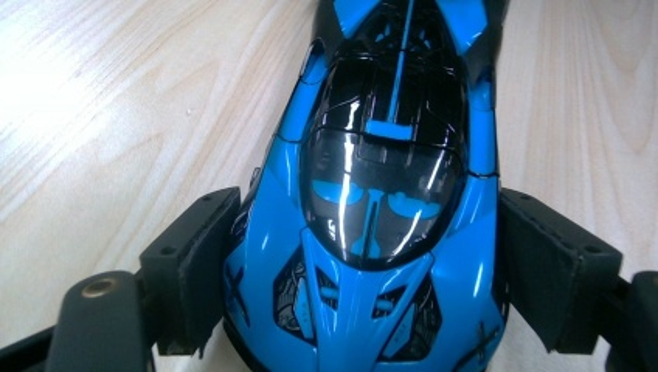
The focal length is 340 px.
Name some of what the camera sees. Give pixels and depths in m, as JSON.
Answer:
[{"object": "glossy blue-and-black toy car", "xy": [380, 192], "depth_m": 0.073}]

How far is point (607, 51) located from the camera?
152 millimetres

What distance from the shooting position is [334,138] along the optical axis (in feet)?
0.254

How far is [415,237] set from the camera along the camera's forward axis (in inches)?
2.79

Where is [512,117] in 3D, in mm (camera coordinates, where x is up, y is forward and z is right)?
(28, 134, 73)

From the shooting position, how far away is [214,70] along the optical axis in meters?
0.144

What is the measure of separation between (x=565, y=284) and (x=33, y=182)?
0.159 meters

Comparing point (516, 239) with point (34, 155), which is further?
point (34, 155)

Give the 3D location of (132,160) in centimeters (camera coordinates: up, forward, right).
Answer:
(0.9, 12.2, -7.2)

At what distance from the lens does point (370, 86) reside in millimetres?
81

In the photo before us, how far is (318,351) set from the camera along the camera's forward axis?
67 mm

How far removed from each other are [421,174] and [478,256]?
2.1 cm

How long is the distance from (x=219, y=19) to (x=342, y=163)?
12.6 cm

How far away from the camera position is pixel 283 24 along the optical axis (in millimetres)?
159

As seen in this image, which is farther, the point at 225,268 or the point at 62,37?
the point at 62,37

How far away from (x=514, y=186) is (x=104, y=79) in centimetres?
16.8

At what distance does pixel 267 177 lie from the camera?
3.14 inches

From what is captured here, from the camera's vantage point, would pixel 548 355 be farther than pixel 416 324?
Yes
